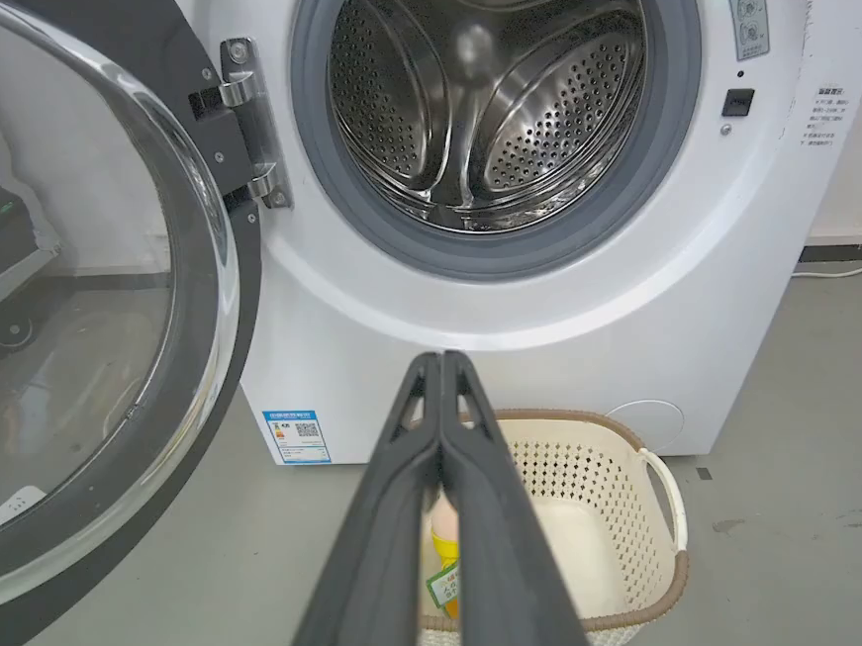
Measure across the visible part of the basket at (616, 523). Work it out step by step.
Physical size ≈ 23.3 cm
Opposite edges: (570, 411), (656, 619)
Size in pixels = √((656 − 570)² + (619 − 411)²) = 225 px
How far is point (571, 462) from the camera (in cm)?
60.5
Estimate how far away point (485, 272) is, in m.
0.505
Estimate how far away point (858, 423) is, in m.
0.718
